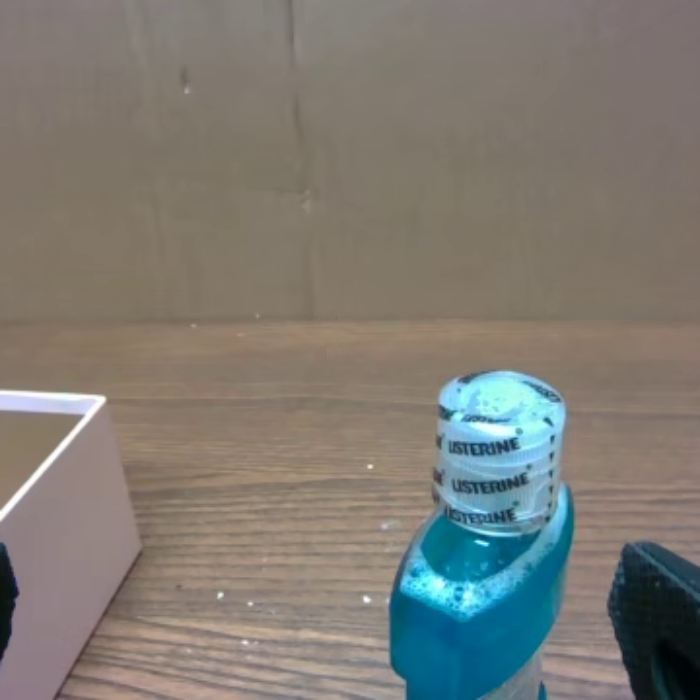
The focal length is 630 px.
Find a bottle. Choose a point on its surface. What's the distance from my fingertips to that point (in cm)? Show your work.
Where the fingertips would meet: pixel (302, 579), depth: about 9.5 cm
Bottle: pixel (485, 564), depth: about 15.5 cm
Forward = object depth - fingertip depth = 15.5 - 9.5 = 6.0 cm
Right of the fingertips: about 4.5 cm
Down from the fingertips: about 1.9 cm
Total distance = sqrt(forward^2 + right^2 + down^2) = sqrt(6.0^2 + 4.5^2 + 1.9^2) = 7.7 cm
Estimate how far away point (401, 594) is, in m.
0.160
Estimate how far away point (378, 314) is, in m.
0.623
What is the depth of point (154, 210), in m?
0.609
